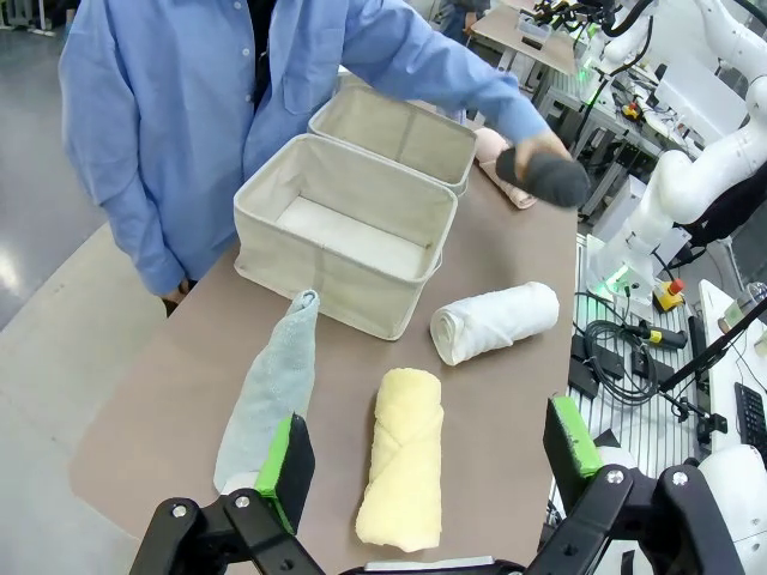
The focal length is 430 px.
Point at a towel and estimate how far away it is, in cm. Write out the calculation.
Pixel: (472, 326)
Edges: (486, 293), (505, 346)
Apparent size = sqrt((505 - 486)^2 + (346 - 293)^2) = 56 px
True size ≈ 8.4 cm
Distance = focal length * true size / apparent size = 430 * 8.4 / 56 = 64.5 cm
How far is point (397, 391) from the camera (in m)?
0.519
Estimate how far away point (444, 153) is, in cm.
86.1
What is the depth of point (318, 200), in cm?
76.6
